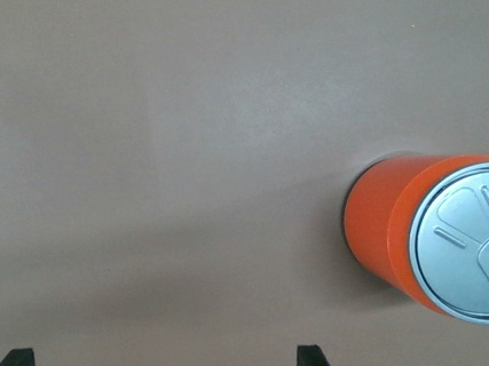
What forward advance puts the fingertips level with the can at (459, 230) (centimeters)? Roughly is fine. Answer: 27
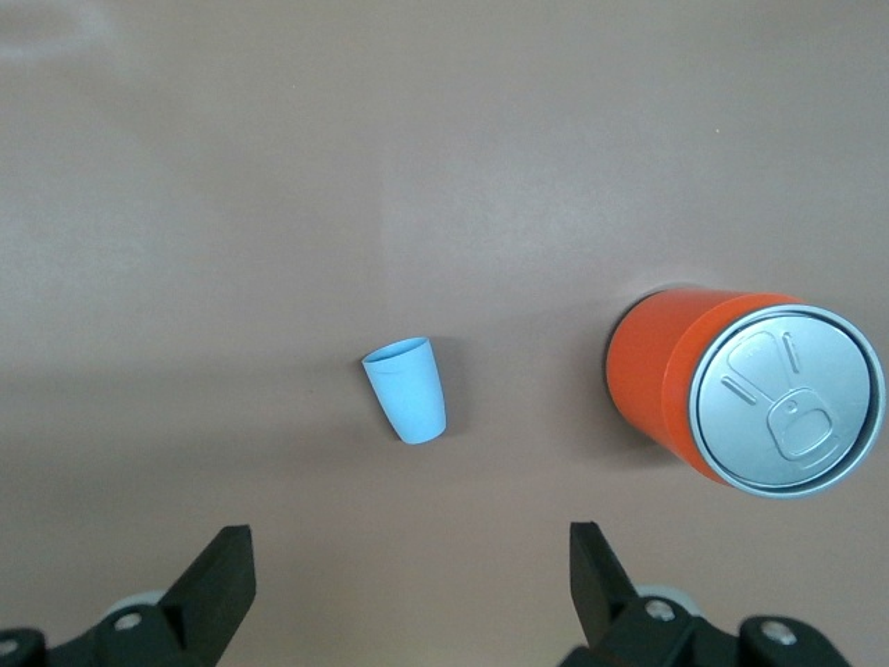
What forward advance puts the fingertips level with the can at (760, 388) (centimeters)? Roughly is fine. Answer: 27
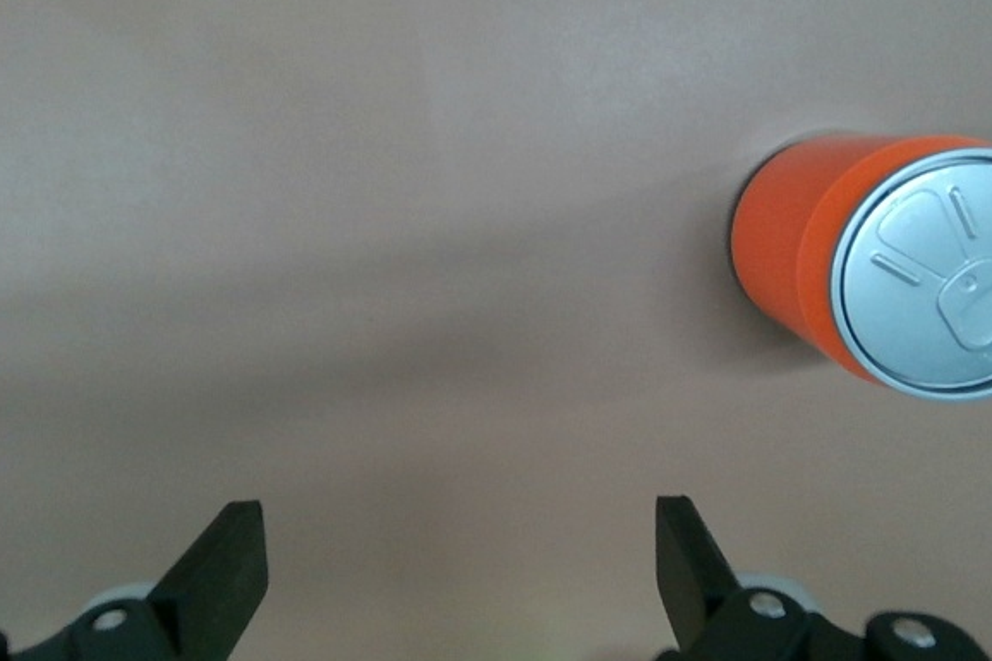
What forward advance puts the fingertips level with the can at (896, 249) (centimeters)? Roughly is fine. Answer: 26
